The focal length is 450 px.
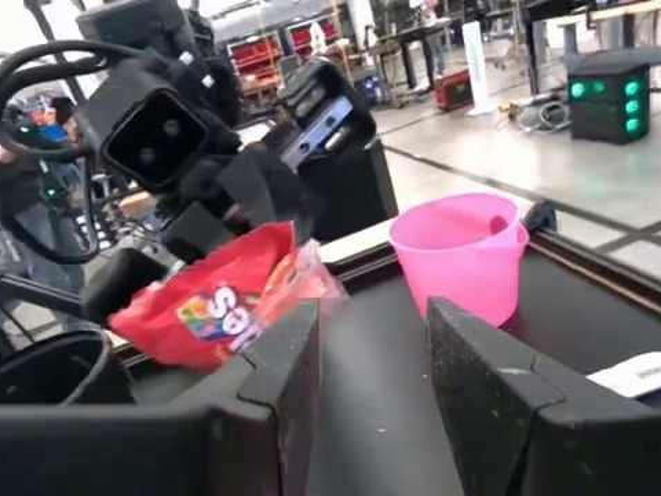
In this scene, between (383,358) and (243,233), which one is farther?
(383,358)

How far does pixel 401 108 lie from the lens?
6133 mm

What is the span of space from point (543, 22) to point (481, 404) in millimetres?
4459

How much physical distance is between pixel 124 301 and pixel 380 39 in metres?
5.782

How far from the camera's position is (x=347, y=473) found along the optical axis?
38.5cm

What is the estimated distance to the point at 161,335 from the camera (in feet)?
0.492

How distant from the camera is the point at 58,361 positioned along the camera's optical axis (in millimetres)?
497

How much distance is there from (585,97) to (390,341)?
342.4 centimetres

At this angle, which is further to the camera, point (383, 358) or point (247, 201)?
point (383, 358)

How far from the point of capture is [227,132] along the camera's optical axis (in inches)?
9.68

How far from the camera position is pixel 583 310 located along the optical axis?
0.477 metres

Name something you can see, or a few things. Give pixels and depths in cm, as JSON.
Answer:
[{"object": "packet", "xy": [222, 310], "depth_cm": 14.7}]

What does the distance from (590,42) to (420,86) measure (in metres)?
2.709

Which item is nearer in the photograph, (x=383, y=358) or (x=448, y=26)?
(x=383, y=358)

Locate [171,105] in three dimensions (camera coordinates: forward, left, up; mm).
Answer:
(217, 77, 69)

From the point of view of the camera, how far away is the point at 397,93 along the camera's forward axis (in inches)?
235.30

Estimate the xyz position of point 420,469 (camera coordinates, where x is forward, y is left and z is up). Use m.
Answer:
(0.367, -0.074, -0.181)

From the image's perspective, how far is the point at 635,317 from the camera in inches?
17.60
